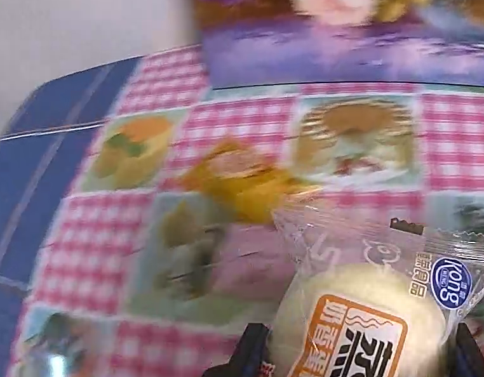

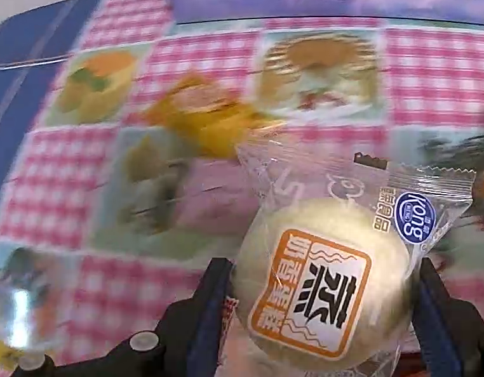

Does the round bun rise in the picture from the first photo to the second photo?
Yes
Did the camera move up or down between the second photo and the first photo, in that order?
Up
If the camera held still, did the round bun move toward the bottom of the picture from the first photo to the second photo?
No
